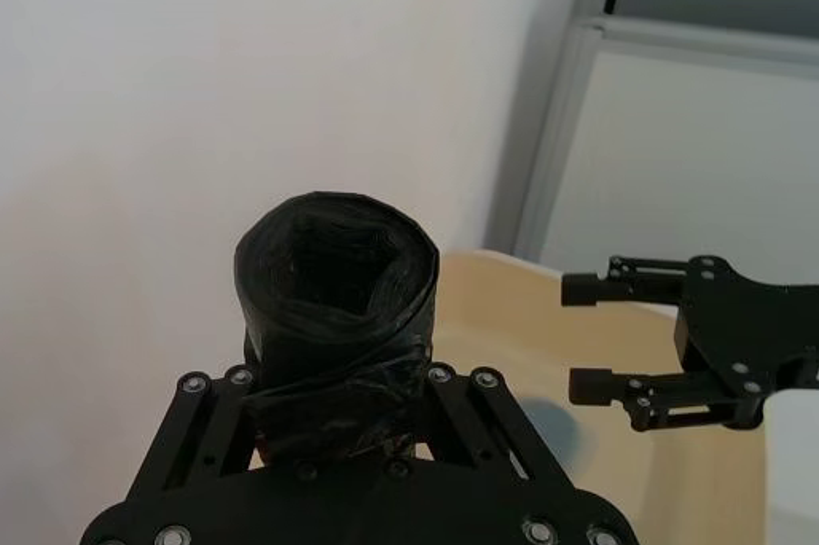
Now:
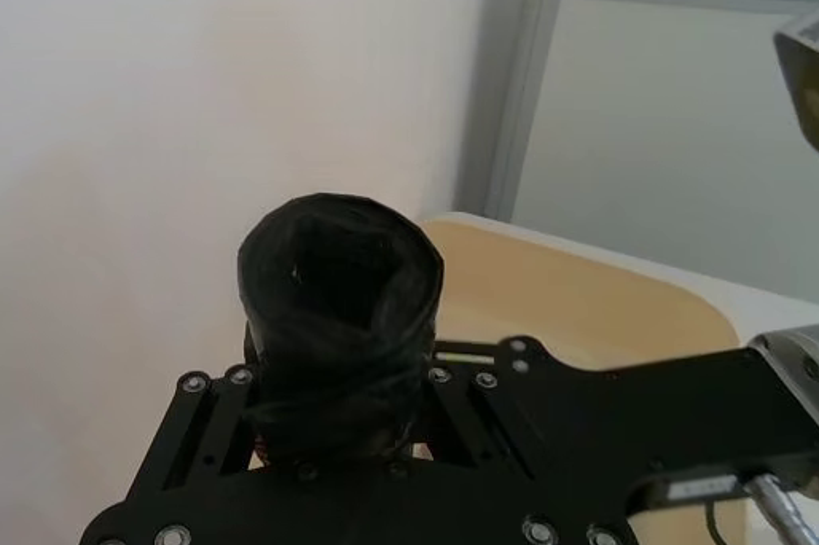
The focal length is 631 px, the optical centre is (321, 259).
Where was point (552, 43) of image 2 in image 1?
[586, 97]
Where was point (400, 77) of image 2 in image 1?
[442, 119]
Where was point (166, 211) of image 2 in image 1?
[232, 224]
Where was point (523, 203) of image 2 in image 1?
[551, 249]
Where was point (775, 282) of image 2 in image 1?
hidden
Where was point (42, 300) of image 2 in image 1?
[125, 293]
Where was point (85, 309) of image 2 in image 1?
[158, 307]
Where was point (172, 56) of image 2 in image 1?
[251, 87]
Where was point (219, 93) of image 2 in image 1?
[286, 122]
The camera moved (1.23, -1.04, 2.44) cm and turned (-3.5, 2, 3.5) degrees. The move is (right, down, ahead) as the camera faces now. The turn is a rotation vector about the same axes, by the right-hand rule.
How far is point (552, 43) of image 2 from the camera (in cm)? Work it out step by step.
Same point in image 1: (586, 97)
Lens distortion: small
With the camera's turn undone = (586, 97) rotated by (3.5, -2, -3.5) degrees = (554, 42)
Parallax in x = 554 − 552 = 2 px, too small to triangulate
Depth ≈ 85.1 cm
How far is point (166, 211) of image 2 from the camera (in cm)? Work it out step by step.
Same point in image 1: (232, 224)
Lens distortion: small
With the camera's turn undone = (232, 224) rotated by (3.5, -2, -3.5) degrees = (206, 191)
Parallax in x = 206 − 166 = 40 px
Pixels from centre = 206 − 321 = -115 px
Depth = (focal length × move right − pixels from centre × move ahead) / parallax = (631 × 1.23 − (-115) × 2.44) / 40 = (776.13 − (-280.6)) / 40 = 1056.73 / 40 = 26.4 cm
